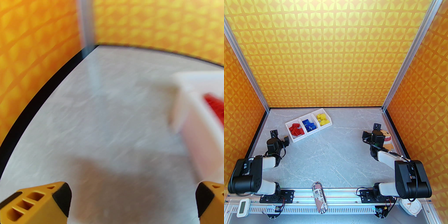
**How much farther forward along the tool axis is the containers at (x=200, y=135) than the fingertips?
a: 0.06 meters
b: 0.03 meters
c: 0.09 meters**
a: 0.06 meters

**The containers at (x=200, y=135), left or right of the fingertips, and how much?
a: 0.08 meters left
b: 0.08 meters right**
b: 0.08 meters right

